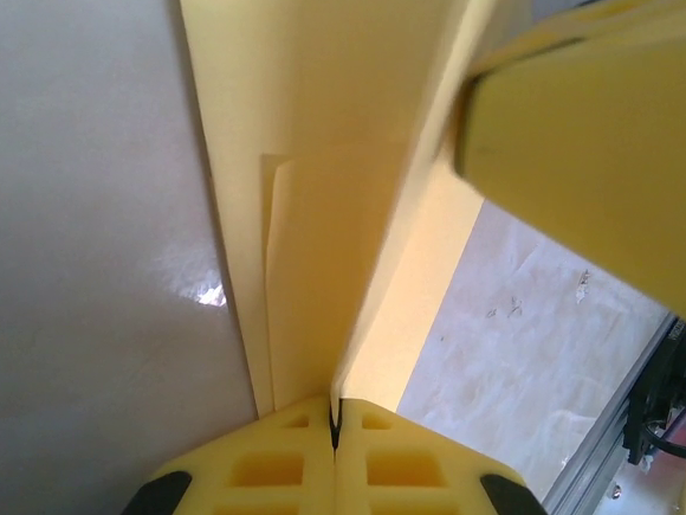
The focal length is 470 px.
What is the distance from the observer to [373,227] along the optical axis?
0.268 ft

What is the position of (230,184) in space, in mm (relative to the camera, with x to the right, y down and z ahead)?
(-16, -11, 66)

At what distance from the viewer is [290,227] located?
73 mm

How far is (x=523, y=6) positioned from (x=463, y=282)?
0.07 metres

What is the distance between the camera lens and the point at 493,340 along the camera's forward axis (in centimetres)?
14.6

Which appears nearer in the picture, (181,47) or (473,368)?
(181,47)

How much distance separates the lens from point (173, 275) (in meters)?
0.07

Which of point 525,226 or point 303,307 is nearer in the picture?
point 303,307

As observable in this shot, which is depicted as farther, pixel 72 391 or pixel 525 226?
pixel 525 226

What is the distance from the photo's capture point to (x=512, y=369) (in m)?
0.16

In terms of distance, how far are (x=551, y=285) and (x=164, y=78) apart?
0.505ft

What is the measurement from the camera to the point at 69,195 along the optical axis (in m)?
0.05

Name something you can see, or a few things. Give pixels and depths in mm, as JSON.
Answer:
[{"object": "sheet", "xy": [316, 204], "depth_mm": 73}]

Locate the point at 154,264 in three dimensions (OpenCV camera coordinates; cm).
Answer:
(-2.6, 0.1, 6.4)

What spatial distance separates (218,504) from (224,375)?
22 mm

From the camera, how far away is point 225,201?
0.220 feet

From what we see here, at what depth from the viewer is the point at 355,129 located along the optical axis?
73 millimetres

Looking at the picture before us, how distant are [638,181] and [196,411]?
6.8cm
